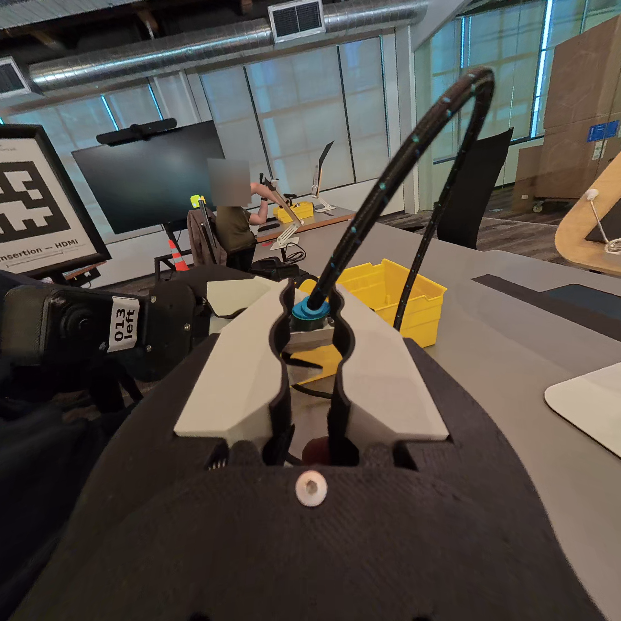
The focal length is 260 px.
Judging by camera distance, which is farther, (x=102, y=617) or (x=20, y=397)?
(x=20, y=397)

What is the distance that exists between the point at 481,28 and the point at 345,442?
643.5 centimetres

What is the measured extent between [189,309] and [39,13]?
401.8cm

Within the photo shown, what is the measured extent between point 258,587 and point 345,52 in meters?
5.932

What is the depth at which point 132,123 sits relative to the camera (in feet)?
13.380

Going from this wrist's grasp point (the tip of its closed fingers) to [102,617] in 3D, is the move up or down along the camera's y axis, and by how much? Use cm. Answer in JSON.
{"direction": "down", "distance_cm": 5.7}

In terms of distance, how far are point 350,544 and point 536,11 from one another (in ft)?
23.111

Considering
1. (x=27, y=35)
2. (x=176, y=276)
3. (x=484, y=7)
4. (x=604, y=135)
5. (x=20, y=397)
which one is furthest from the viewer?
(x=484, y=7)

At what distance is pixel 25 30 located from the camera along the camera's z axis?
8.939ft

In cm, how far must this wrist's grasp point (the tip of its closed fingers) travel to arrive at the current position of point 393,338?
7.0

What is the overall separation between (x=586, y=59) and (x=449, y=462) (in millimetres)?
4209

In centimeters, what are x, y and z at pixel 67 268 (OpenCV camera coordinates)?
(-61.1, -10.5, 65.6)

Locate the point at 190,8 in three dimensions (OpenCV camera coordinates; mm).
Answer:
(-1593, -4018, 3463)

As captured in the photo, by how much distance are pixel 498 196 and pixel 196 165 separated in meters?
4.853

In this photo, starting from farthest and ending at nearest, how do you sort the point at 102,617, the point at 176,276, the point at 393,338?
the point at 176,276, the point at 393,338, the point at 102,617

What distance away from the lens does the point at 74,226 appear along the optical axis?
65.5 cm

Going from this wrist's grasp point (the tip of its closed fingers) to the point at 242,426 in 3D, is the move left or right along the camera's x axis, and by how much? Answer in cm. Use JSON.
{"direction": "left", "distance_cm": 1.7}

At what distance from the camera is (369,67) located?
14.125 feet

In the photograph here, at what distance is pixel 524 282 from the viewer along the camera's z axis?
556 mm

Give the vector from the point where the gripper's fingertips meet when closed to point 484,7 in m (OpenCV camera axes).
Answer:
(2.571, -4.471, 3.702)

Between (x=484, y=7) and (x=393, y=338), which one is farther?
(x=484, y=7)

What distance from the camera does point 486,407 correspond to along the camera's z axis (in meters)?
0.313

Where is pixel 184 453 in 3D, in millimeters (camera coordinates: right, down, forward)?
(-28, 32, 59)

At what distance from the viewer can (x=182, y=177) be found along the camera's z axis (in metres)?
3.295

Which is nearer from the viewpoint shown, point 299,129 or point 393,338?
point 393,338

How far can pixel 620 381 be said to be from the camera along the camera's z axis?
0.990ft

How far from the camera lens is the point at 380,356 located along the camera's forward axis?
0.281 feet
